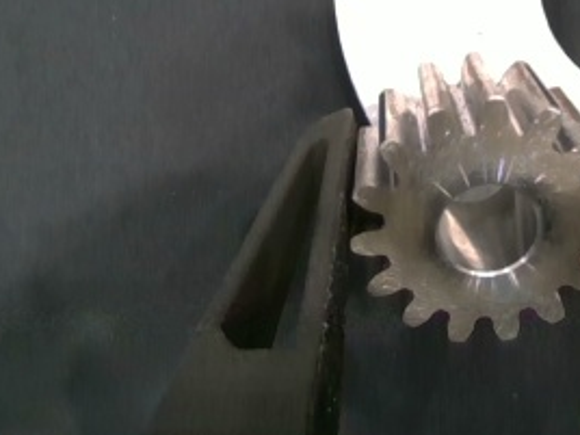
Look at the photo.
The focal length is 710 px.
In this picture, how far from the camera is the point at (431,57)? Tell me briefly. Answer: The z-distance from the camera to the point at (431,57) is 5.6 inches.
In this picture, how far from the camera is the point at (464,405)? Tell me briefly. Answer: The z-distance from the camera to the point at (464,405) is 6.7 inches.
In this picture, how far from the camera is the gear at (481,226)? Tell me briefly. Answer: The z-distance from the camera to the gear at (481,226) is 4.2 inches.
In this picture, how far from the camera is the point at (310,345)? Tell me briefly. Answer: The z-distance from the camera to the point at (310,345) is 3.1 inches.
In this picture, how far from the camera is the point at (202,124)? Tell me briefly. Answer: The z-distance from the camera to the point at (202,124) is 6.6 inches.
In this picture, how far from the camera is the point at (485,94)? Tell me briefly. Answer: The z-distance from the camera to the point at (485,94) is 3.9 inches.
